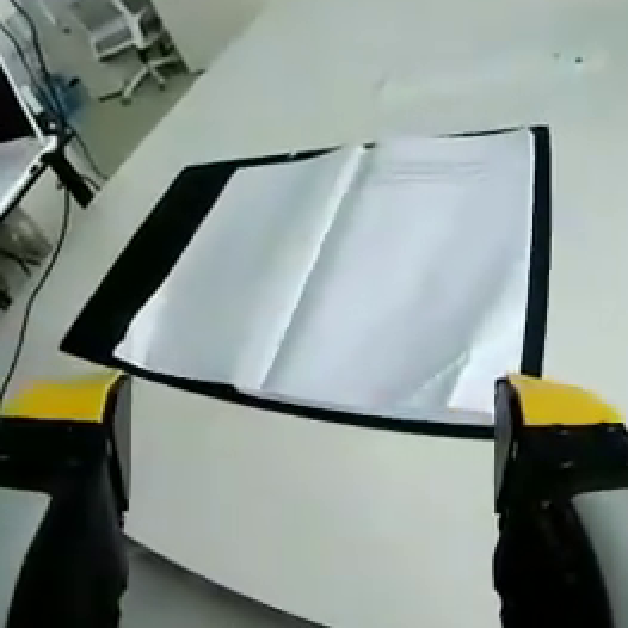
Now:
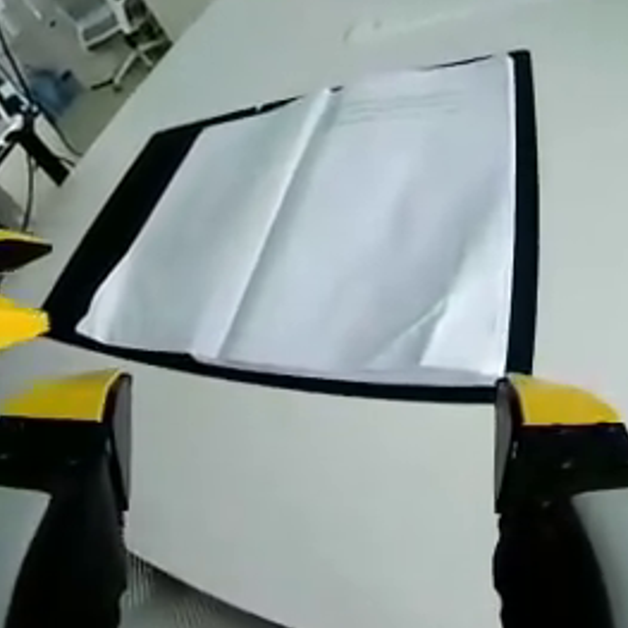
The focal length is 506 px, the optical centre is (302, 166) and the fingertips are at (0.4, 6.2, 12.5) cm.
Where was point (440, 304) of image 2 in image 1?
[464, 354]
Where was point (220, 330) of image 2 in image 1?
[263, 366]
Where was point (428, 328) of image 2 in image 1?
[453, 375]
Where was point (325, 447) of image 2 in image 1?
[357, 473]
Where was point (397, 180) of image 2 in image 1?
[428, 241]
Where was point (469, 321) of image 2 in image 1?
[489, 370]
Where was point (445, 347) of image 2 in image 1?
[468, 392]
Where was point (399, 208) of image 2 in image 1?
[429, 267]
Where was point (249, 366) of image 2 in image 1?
[290, 399]
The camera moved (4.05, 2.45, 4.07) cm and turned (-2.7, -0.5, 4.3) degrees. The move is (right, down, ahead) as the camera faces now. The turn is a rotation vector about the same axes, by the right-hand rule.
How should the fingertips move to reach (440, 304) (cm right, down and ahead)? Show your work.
Same point in image 1: (464, 354)
Lens distortion: too large to triangulate
Depth ≈ 27.3 cm
Right of the camera ≈ 7.8 cm
Down from the camera ≈ 7.9 cm
Offset = (right, down, depth) - fingertips = (7.8, 7.9, 27.3) - (0.4, 6.2, 12.5) = (7.4, 1.7, 14.8) cm
Would the fingertips close on that exact spot? no
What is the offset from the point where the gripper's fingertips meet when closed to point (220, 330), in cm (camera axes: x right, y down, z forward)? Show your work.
Same point in image 1: (263, 366)
Lens distortion: small
With the camera's turn undone = (263, 366) rotated by (2.7, 0.5, -4.3) degrees = (282, 341)
Parallax in x = 282 - 220 = 62 px
Pixels from centre = 282 - 302 = -20 px
Depth = (focal length · move right - pixels from centre · move ahead) / parallax = (506 · 4.05 - (-20) · 4.07) / 62 = (2049.3 - (-81.4)) / 62 = 2130.7 / 62 = 34.4 cm
Right of the camera ≈ -5.9 cm
Down from the camera ≈ 11.8 cm
Offset = (right, down, depth) - fingertips = (-5.9, 11.8, 34.4) - (0.4, 6.2, 12.5) = (-6.3, 5.6, 21.9) cm
Would the fingertips close on that exact spot? no
